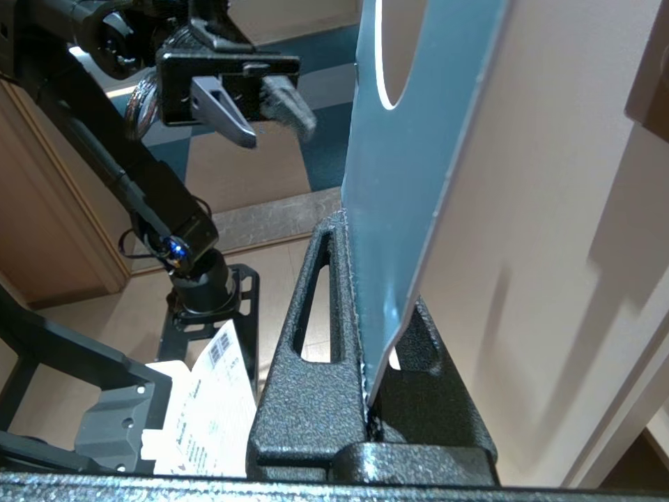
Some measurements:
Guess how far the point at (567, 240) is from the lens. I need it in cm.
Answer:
49.0 centimeters
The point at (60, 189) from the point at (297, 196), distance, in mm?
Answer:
746 millimeters
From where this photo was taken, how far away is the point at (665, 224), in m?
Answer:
0.359 meters
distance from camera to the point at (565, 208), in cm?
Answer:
47.7 centimeters
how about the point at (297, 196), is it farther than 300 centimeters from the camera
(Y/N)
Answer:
N
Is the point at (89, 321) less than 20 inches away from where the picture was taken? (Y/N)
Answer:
N
